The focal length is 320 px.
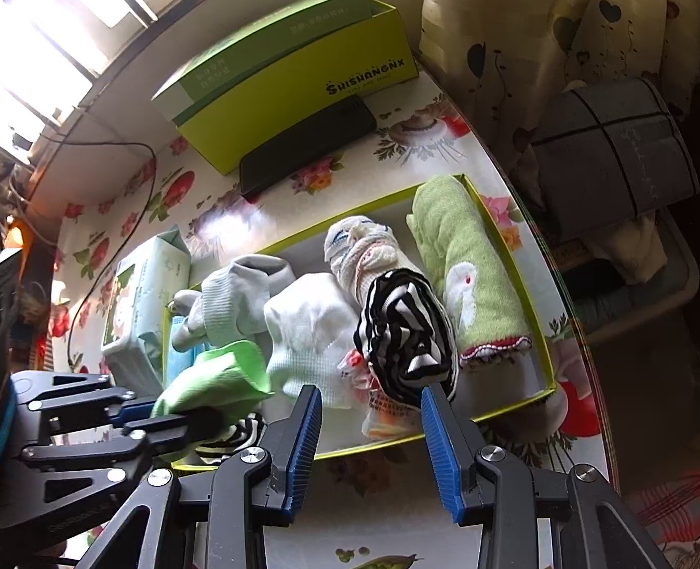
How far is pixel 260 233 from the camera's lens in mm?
302

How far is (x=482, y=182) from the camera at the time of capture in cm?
22.7

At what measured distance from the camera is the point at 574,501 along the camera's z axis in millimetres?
50

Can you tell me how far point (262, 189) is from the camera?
32.6 cm

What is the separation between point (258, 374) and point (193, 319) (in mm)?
86

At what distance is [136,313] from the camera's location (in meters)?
0.244

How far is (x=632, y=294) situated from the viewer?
1.275 feet

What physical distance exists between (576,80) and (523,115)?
0.335 meters

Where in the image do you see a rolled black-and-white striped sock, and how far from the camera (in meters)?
(404, 327), 0.154 meters

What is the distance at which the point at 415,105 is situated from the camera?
29.8 centimetres

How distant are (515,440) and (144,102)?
654mm

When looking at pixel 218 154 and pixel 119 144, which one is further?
pixel 119 144

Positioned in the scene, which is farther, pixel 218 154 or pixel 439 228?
pixel 218 154

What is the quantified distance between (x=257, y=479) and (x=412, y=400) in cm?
9.6

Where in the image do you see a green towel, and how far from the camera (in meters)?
(469, 269), 0.153 meters

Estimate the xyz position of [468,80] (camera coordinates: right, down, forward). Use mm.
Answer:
(134, -243, 302)

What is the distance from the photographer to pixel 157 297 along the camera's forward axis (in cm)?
26.4

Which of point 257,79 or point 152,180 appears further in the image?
point 152,180

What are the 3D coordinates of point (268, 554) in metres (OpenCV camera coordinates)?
(-0.069, 0.210, 0.179)

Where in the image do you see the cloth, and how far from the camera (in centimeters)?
(214, 379), 13.6 centimeters
